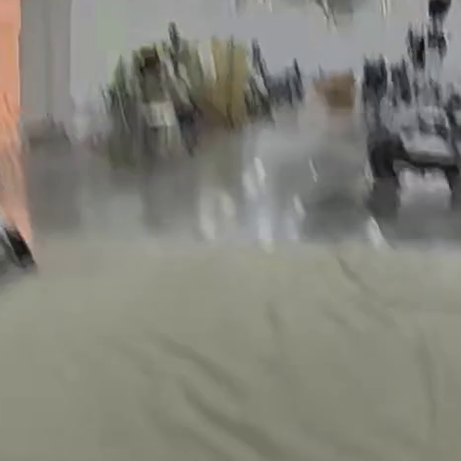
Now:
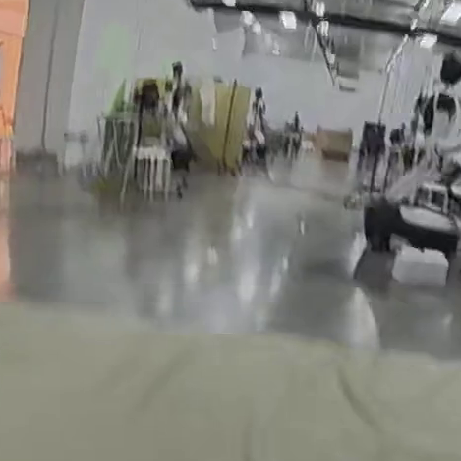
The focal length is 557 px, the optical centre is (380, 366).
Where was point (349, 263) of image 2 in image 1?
[359, 194]
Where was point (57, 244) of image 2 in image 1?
[76, 211]
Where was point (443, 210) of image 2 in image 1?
[445, 138]
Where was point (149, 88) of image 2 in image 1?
[148, 54]
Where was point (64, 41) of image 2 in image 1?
[59, 20]
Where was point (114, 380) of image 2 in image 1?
[171, 277]
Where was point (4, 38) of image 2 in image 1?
out of view
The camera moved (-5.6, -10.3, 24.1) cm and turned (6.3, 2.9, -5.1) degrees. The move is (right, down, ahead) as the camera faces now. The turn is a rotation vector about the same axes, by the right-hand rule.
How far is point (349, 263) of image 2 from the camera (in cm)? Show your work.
In image 1: (359, 194)
Lens distortion: too large to triangulate
Estimated depth ≈ 356.8 cm
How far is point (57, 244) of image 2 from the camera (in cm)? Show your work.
In image 1: (76, 211)
Lens distortion: too large to triangulate
Estimated depth ≈ 301.8 cm
